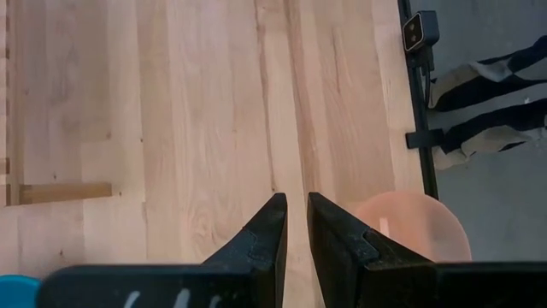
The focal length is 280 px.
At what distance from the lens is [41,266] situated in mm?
398

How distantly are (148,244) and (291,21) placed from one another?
15.98 inches

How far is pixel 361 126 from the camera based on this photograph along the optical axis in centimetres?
42.7

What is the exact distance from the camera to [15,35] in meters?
0.269

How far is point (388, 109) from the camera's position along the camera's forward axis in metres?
0.431

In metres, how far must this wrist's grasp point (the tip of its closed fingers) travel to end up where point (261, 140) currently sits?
0.317

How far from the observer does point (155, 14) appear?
0.436 meters

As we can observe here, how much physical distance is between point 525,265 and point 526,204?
57.92 inches

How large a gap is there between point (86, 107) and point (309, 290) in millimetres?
435

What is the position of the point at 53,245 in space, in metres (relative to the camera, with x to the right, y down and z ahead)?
(-0.326, 0.131, 0.401)

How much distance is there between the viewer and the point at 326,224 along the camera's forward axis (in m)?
0.079

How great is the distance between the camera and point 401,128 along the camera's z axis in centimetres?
42.8

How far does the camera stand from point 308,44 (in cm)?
43.8

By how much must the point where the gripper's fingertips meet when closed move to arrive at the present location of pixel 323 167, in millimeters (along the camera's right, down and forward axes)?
(62, -3, 311)

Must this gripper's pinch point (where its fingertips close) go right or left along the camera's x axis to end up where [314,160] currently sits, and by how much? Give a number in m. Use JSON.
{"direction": "right", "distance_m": 0.048}

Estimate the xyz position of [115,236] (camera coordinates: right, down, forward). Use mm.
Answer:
(-235, 117, 404)

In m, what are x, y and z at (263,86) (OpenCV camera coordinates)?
(-0.019, -0.108, 0.430)

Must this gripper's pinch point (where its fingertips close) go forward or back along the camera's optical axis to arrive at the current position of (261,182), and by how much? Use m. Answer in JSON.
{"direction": "forward", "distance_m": 0.306}

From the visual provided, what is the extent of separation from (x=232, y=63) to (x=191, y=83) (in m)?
0.072

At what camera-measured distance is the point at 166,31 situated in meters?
0.434

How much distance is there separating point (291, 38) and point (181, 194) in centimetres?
29.5

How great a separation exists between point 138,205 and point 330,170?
0.957ft
